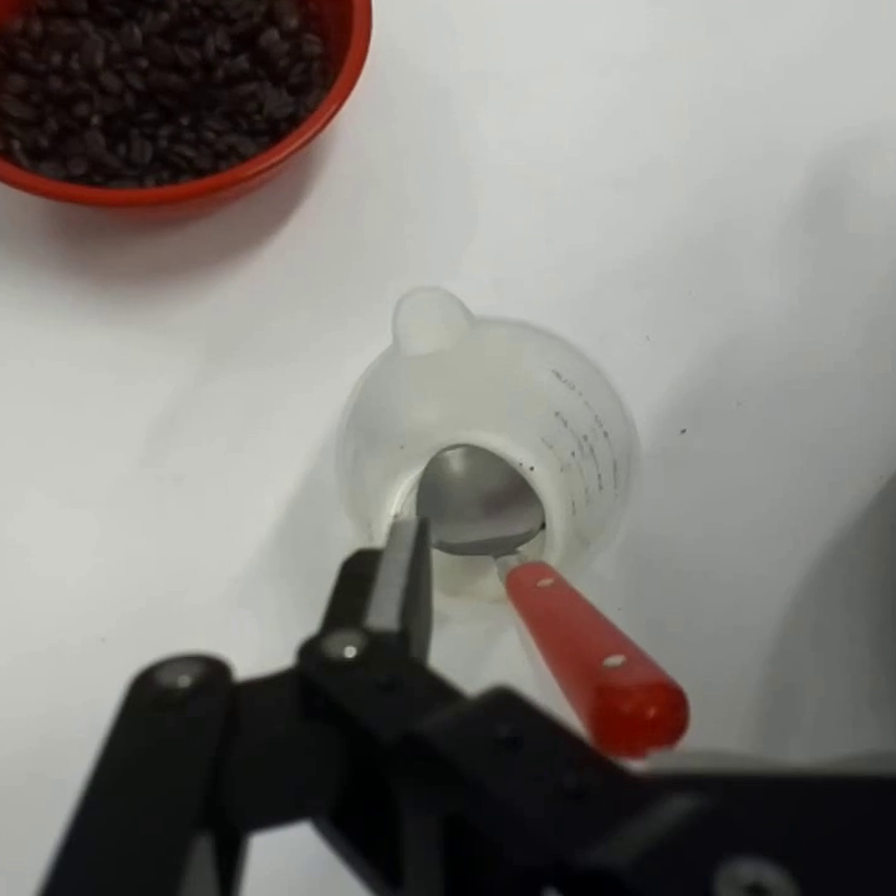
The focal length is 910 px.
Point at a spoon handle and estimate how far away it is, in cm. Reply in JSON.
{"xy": [580, 648], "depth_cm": 17.7}
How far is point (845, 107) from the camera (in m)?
0.404
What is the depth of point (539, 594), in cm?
21.2
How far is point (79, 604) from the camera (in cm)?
30.8
